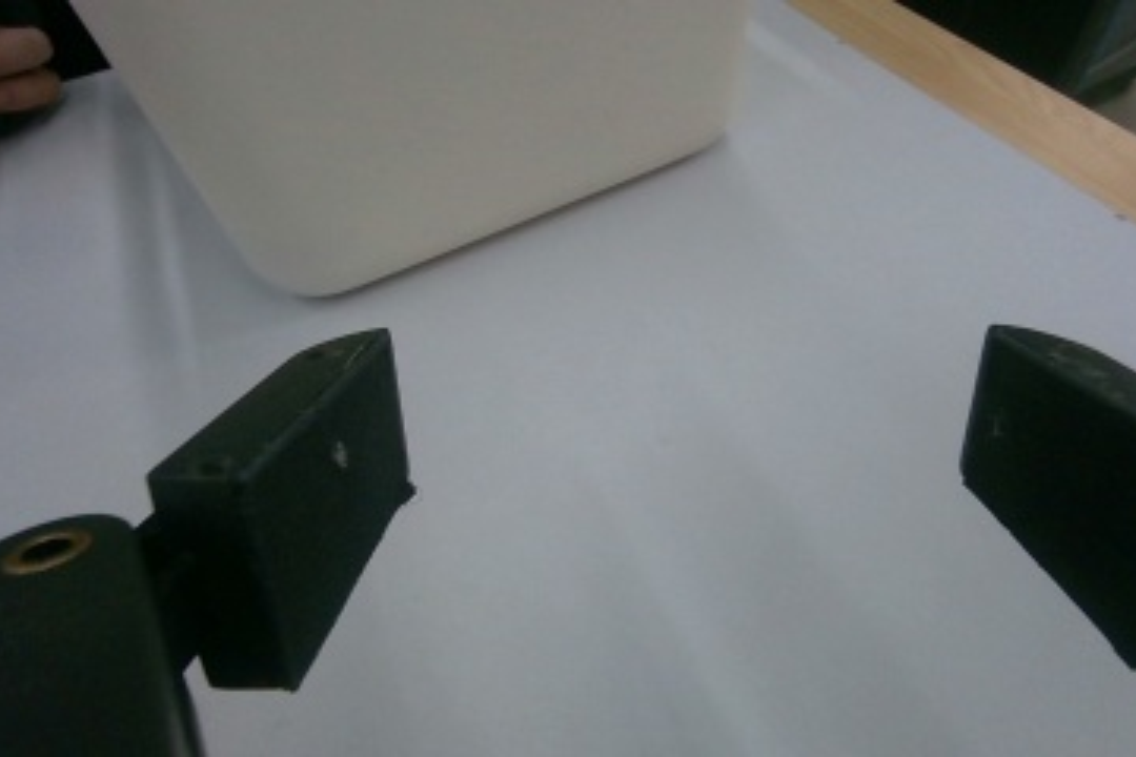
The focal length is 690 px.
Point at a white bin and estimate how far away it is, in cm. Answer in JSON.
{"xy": [427, 130], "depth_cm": 25.6}
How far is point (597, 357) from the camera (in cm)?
27.7
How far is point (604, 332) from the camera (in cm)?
28.5
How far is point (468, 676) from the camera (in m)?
0.202
